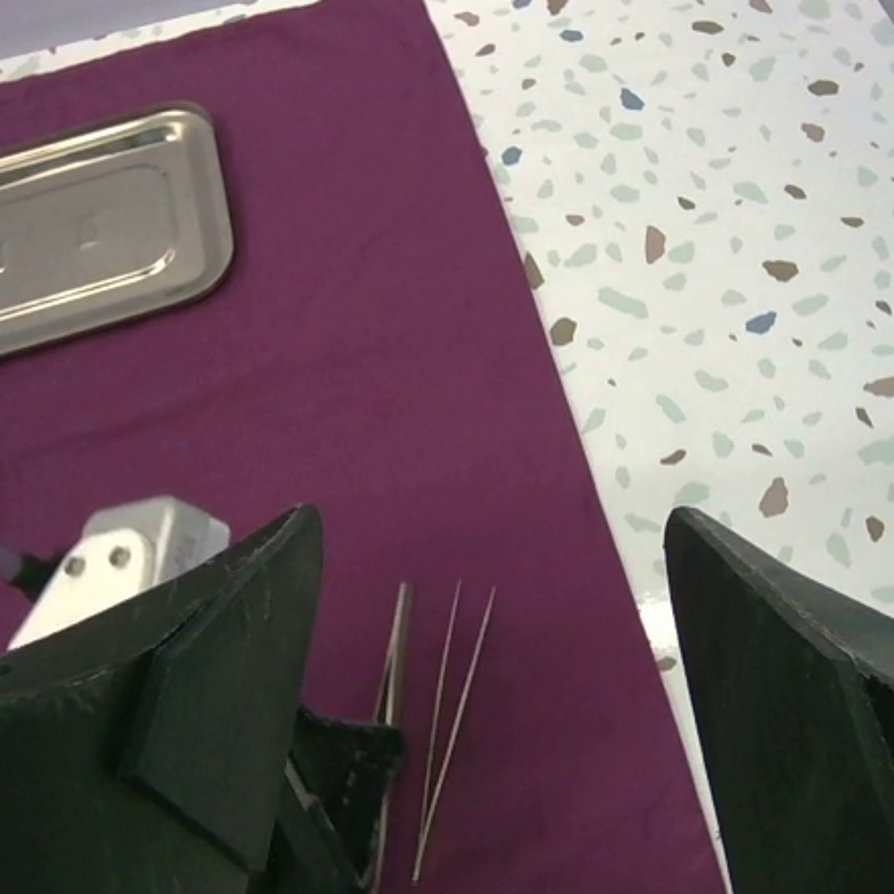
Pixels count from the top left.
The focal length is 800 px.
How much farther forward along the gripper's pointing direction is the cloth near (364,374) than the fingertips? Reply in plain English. The axial distance from the jaws to the cloth near (364,374) is 0.226 m.
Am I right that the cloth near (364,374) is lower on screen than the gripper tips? No.
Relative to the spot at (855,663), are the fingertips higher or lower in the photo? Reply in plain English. In the photo, the fingertips appear higher than the spot at (855,663).
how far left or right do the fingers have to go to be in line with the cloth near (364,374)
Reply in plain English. I need to move sideways to line up with the cloth near (364,374), and the move is 0.074 m left.
